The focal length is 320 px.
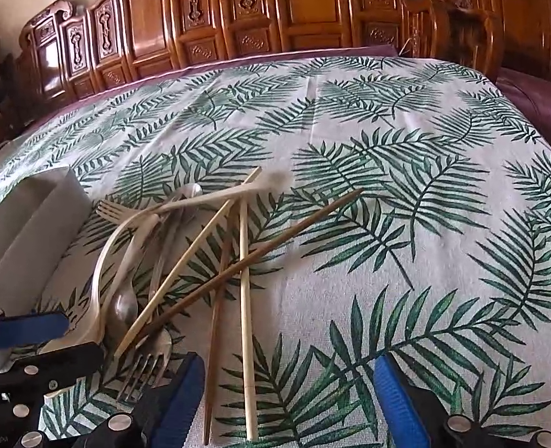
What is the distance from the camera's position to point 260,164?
0.30 m

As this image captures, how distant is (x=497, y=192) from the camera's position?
9.13 inches

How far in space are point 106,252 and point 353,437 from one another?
0.20 meters

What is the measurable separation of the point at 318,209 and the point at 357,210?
29mm

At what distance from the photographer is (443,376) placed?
0.14m

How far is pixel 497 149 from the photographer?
0.925 feet

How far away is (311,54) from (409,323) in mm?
1061

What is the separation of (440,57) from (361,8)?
0.59 meters

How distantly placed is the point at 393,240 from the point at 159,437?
0.18 m

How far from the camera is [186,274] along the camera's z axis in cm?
21.6

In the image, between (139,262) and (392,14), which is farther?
(392,14)

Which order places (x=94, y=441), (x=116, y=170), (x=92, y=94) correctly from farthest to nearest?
1. (x=92, y=94)
2. (x=116, y=170)
3. (x=94, y=441)

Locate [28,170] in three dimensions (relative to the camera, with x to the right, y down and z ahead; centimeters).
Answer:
(-47.5, -12.7, 48.7)

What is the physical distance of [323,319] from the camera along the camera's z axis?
173mm

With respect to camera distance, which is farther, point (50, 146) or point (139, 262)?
point (50, 146)

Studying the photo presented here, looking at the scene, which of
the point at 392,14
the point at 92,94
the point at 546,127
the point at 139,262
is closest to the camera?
the point at 139,262

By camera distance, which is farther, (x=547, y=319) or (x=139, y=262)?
(x=139, y=262)

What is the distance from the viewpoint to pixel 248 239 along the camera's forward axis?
22.7cm

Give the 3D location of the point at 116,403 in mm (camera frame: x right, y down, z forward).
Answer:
(-96, 100, 151)

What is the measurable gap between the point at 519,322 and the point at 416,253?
0.08 m

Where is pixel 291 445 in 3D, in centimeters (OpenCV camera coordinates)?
(0.7, 10.3, 12.5)

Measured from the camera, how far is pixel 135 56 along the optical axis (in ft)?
4.08

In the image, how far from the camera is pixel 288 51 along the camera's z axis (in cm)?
112.4
